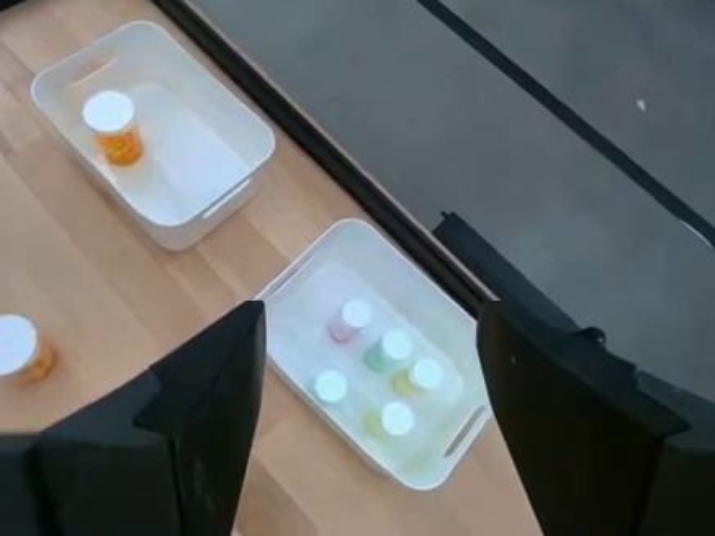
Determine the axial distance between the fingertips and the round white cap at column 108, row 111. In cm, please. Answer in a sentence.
That'd be 39.0cm.
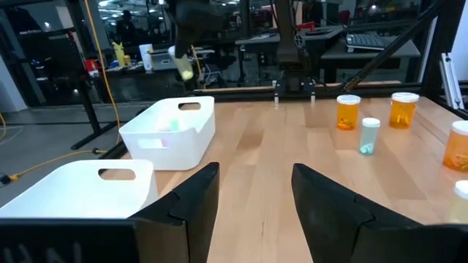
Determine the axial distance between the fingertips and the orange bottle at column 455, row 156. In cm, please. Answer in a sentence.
That'd be 22.8cm.
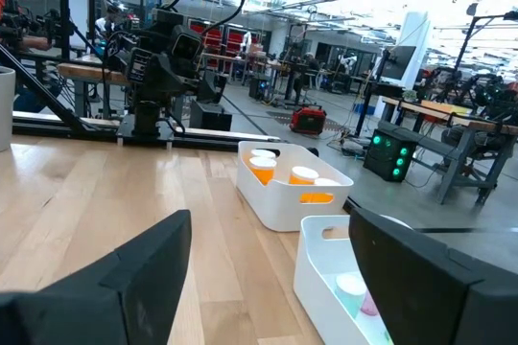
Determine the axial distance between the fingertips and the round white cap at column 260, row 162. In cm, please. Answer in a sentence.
That'd be 42.1cm.
